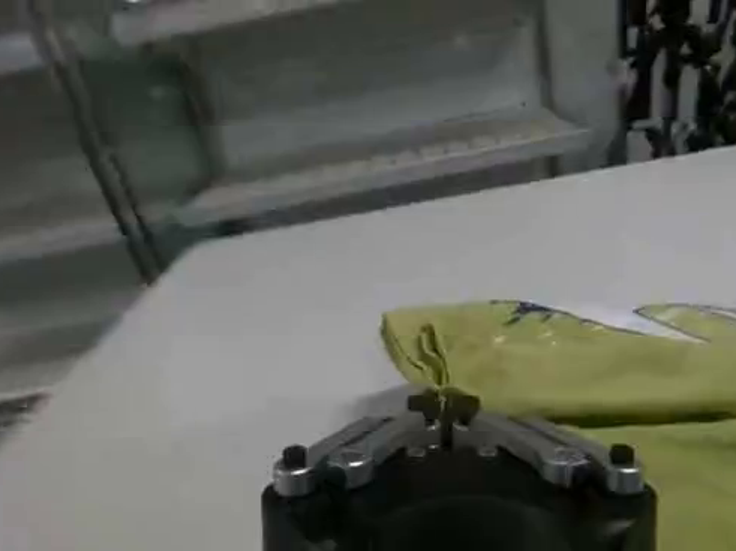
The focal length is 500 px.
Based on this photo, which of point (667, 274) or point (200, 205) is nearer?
point (667, 274)

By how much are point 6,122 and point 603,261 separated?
157.1 cm

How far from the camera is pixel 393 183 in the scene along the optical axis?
1.051m

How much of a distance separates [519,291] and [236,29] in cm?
119.5

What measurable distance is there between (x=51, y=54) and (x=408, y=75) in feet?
2.558

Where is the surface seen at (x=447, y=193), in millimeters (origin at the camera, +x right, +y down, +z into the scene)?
(230, -233, 1409)

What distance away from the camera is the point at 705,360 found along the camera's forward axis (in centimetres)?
25.5

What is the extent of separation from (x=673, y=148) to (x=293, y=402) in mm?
1117

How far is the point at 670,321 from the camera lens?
29.4cm

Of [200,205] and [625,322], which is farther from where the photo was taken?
[200,205]

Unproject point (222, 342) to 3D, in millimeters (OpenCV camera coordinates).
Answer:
(-113, 53, 399)

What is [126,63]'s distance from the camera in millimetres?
1180

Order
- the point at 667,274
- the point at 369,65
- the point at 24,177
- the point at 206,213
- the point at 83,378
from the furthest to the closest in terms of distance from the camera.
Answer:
the point at 24,177 > the point at 369,65 > the point at 206,213 > the point at 83,378 > the point at 667,274

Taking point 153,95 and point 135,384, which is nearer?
point 135,384

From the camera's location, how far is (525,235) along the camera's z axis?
1.494 ft

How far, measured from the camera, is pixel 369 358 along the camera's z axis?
1.095 ft

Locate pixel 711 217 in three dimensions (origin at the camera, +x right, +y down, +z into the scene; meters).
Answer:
(0.300, -0.051, 0.406)

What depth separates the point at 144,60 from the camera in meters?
1.215

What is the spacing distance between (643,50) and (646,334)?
3.702 feet

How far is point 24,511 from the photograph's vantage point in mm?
279

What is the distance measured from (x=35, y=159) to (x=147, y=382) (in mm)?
1353

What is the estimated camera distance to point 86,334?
1560mm

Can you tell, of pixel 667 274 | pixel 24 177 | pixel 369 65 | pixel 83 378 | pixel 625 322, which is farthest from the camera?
pixel 24 177
